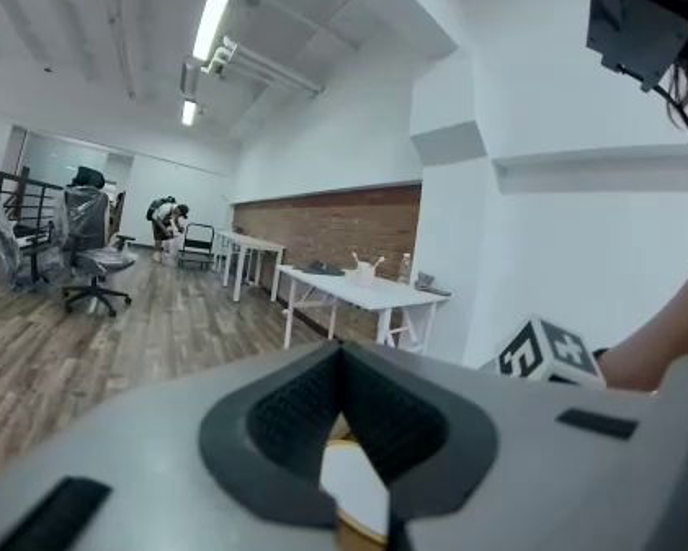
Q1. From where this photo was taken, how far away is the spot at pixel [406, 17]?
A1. 2.6 ft.

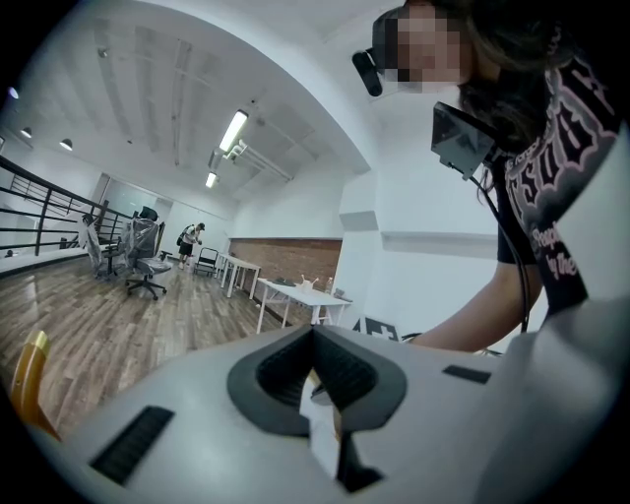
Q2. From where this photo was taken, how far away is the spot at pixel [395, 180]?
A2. 4.5 ft.

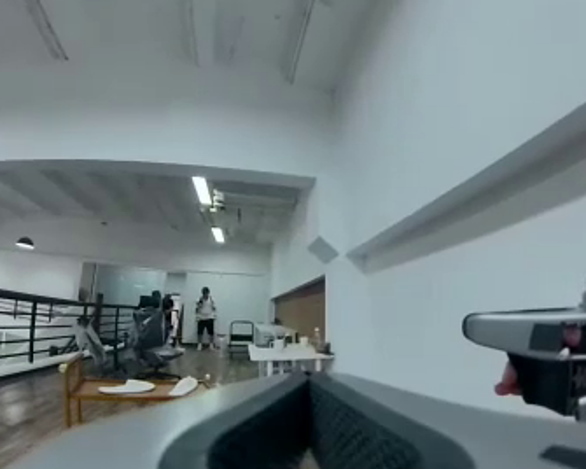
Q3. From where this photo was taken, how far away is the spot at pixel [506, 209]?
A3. 2.5 ft.

